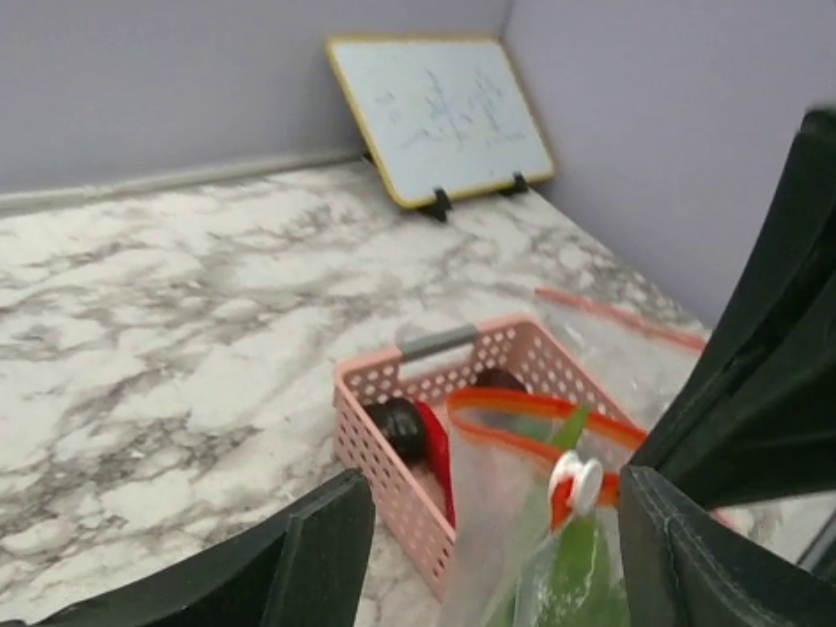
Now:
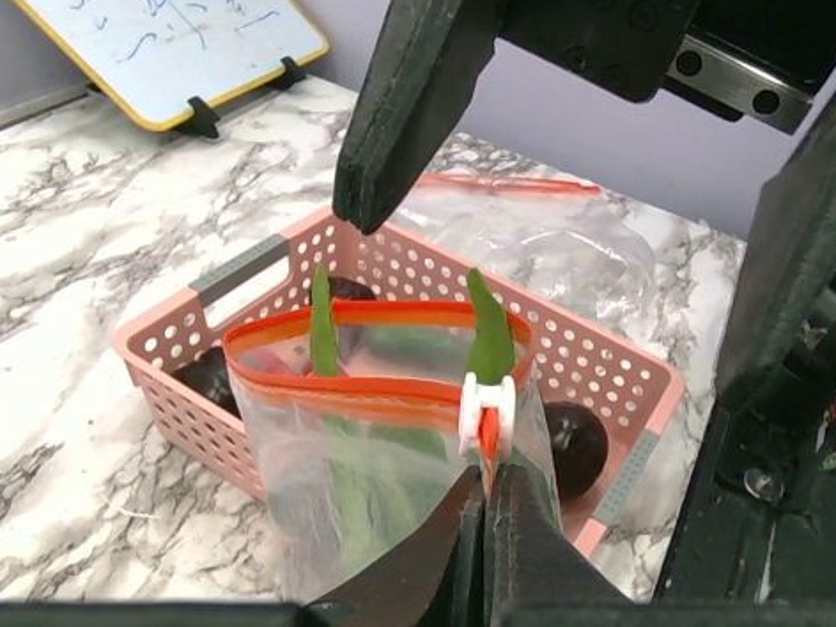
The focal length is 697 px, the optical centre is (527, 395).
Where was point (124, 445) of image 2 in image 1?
[304, 446]
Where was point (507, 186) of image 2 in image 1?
[662, 334]
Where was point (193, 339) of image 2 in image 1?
[384, 385]
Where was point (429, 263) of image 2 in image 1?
[580, 385]
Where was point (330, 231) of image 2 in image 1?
[511, 333]
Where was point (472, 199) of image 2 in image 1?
[628, 336]
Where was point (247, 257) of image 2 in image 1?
[446, 337]
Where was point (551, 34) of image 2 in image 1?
moved
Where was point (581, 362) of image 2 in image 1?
hidden
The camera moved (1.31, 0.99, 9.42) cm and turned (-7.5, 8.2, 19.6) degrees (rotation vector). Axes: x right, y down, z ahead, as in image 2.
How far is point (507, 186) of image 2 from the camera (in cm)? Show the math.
Match in image 1: (662, 334)
Lens distortion: small
With the camera's turn undone = (662, 334) rotated by (7.5, -8.2, -19.6) degrees = (520, 218)
Parallax in y = 218 - 186 = 32 px
Pixels from centre = 218 - 395 = -177 px
Depth = (focal length * move down - pixels from centre * move ahead) / parallax = (697 * 0.99 - (-177) * 9.42) / 32 = (690.03 - (-1667.34)) / 32 = 2357.37 / 32 = 73.7 cm
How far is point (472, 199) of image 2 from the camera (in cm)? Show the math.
Match in image 1: (628, 336)
Lens distortion: small
With the camera's turn undone = (628, 336) rotated by (7.5, -8.2, -19.6) degrees = (489, 231)
Parallax in y = 231 - 199 = 32 px
Pixels from centre = 231 - 395 = -164 px
Depth = (focal length * move down - pixels from centre * move ahead) / parallax = (697 * 0.99 - (-164) * 9.42) / 32 = (690.03 - (-1544.88)) / 32 = 2234.91 / 32 = 69.8 cm
